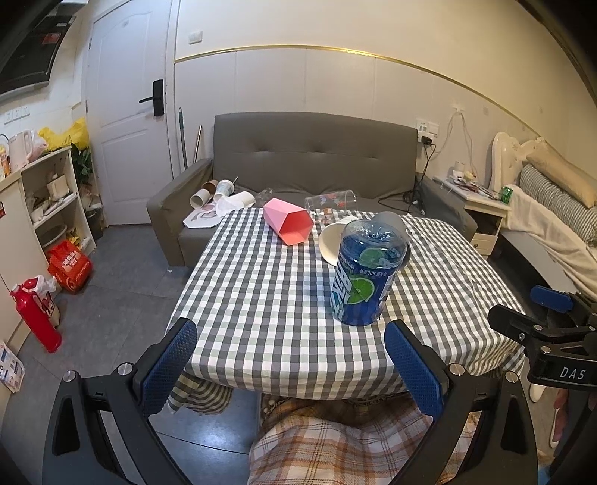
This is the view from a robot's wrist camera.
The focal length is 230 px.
**Question:** Of the two, the checked table @ (269, 299) and point (269, 156), which one is farther back?
**Answer:** point (269, 156)

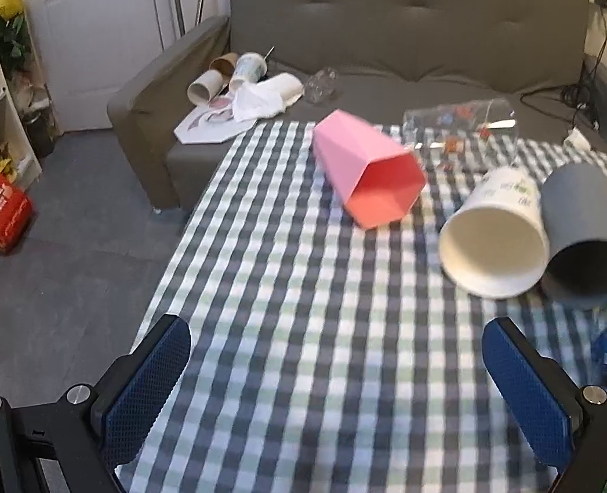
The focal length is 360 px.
**Question:** Of the two, the grey cup @ (584, 238) and point (400, 93), which one is farther back?
**Answer:** point (400, 93)

